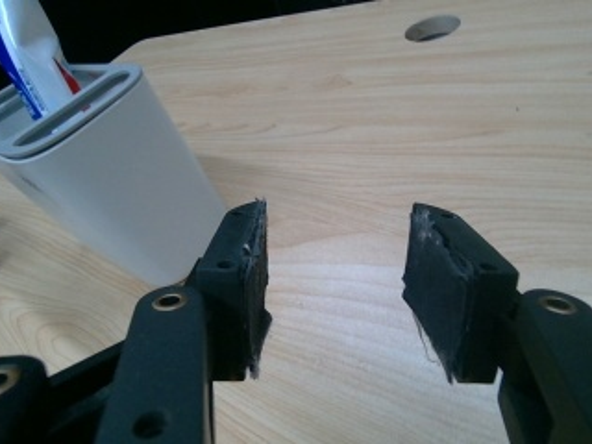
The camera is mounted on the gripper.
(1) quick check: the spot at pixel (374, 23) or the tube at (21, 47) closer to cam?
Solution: tube at (21, 47)
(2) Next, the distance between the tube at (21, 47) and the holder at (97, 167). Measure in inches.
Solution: 4
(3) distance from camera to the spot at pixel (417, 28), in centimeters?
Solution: 39
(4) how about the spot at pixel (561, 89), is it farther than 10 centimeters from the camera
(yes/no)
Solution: yes
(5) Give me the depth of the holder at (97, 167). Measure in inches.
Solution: 8
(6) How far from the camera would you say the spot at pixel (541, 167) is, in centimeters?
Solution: 22
